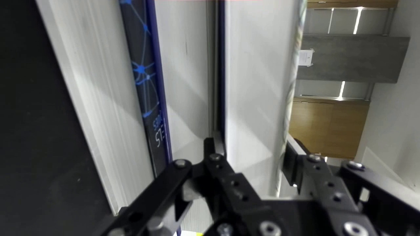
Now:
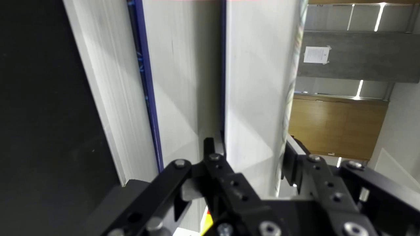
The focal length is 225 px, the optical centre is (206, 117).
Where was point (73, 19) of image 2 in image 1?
[49, 21]
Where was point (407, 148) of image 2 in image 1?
[388, 145]
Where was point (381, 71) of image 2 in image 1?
[361, 73]
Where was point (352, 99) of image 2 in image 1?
[335, 100]
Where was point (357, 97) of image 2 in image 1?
[340, 97]
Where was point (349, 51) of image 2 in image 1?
[331, 53]
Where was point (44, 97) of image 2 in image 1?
[13, 121]
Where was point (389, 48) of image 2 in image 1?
[368, 50]
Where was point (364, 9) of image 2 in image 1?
[343, 13]
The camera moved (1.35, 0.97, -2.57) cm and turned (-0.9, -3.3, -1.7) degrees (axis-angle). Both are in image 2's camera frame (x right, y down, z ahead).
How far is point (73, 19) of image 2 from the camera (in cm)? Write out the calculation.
Match in image 1: (49, 21)
Lens distortion: small
Without the rotation = (49, 21) rotated by (0.9, 3.3, 1.7) degrees = (69, 16)
Shift in x = 69 - 73 = -4 px, too small to triangulate
Depth: about 14.6 cm
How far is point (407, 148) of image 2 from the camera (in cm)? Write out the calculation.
Match in image 1: (388, 145)
Lens distortion: small
Without the rotation = (388, 145) rotated by (0.9, 3.3, 1.7) degrees = (409, 149)
Shift in x = 409 - 407 = 2 px, too small to triangulate
Depth: about 284.3 cm
